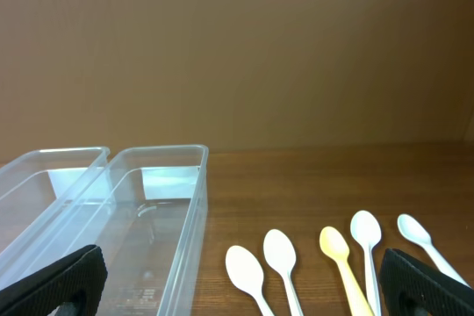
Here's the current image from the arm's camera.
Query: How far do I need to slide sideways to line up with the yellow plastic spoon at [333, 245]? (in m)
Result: Right by 0.111 meters
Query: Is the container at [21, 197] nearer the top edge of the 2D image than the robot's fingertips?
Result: Yes
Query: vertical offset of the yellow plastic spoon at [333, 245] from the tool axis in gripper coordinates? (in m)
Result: Down by 0.171 meters
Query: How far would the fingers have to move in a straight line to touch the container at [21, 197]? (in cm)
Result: 44.5 centimeters
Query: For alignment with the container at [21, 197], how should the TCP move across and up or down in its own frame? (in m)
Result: Left by 0.319 meters and down by 0.151 meters
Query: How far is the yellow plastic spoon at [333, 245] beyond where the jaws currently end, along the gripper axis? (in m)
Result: 0.200 meters
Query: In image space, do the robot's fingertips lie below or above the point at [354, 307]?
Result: Above
